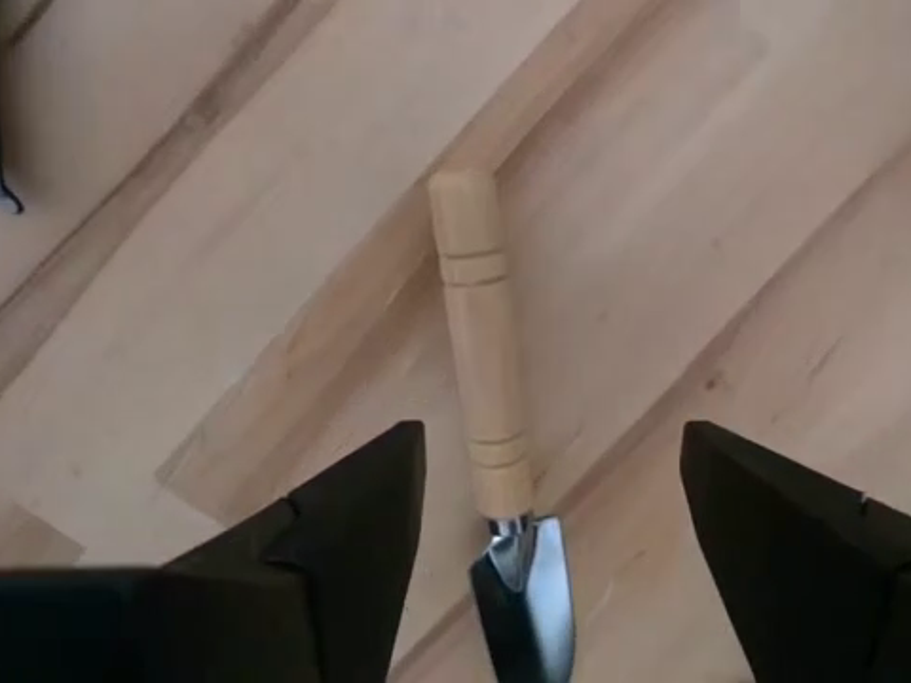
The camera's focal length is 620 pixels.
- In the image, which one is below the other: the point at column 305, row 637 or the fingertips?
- the point at column 305, row 637
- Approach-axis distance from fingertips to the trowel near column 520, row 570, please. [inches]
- 1.9 inches
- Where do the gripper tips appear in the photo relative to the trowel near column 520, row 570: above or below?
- above
